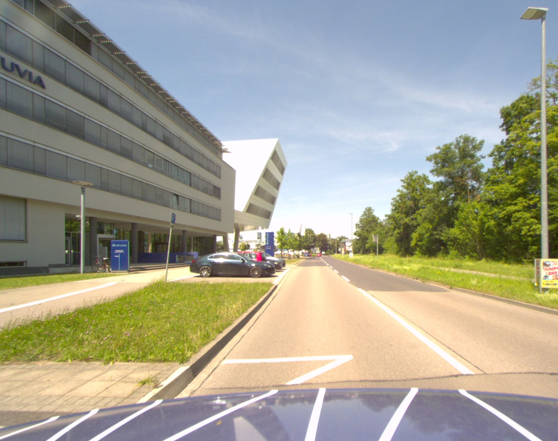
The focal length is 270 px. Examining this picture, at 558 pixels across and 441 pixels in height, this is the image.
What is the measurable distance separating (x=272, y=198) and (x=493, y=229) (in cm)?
4977

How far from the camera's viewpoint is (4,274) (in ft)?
60.1

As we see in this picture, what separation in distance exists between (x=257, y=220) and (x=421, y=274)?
5317cm

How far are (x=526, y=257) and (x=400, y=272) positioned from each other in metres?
14.7

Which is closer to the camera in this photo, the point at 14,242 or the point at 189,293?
the point at 189,293

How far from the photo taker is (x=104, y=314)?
22.0 feet

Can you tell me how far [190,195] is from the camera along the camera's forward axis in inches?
1415

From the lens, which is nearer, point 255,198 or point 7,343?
point 7,343

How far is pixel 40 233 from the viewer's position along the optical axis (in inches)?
798

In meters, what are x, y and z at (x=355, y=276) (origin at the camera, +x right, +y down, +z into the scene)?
(4.73, 3.43, 15.95)

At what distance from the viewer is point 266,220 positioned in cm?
6953

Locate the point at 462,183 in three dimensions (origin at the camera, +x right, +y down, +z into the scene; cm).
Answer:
(2527, -521, 3473)

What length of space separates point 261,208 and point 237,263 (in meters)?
49.4

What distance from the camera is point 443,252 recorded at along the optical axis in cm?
3538

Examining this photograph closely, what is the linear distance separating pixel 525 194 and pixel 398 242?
43.2 m

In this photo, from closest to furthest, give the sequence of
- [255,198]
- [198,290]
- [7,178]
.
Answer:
[198,290], [7,178], [255,198]

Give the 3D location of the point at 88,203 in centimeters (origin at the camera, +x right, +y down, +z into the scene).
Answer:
(-1357, -103, 2271)

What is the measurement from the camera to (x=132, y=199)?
87.7 feet

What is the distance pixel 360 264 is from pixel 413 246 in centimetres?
2285

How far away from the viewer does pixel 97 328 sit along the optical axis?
5720mm

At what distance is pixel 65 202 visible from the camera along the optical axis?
21.2 m

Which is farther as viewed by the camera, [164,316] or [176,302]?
[176,302]

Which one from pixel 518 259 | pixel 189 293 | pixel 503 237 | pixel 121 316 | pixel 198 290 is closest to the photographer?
pixel 121 316
